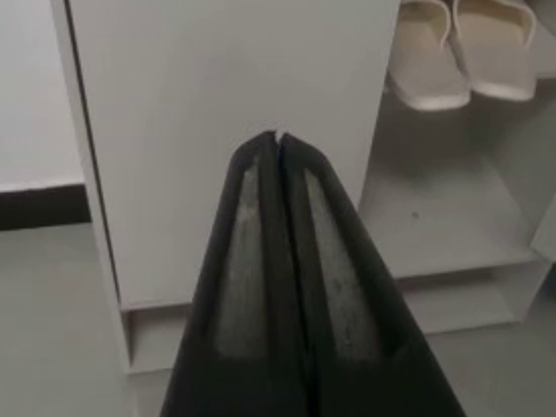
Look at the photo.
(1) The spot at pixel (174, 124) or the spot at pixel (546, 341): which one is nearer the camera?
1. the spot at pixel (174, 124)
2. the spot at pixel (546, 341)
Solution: 1. the spot at pixel (174, 124)
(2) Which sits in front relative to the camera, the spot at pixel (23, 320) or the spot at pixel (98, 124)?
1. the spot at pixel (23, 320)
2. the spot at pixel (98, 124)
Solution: 2. the spot at pixel (98, 124)
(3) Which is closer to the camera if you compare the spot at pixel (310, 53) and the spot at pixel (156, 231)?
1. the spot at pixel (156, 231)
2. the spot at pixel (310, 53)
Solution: 2. the spot at pixel (310, 53)
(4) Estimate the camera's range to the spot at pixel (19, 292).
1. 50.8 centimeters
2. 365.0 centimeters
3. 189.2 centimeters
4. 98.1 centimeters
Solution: 4. 98.1 centimeters
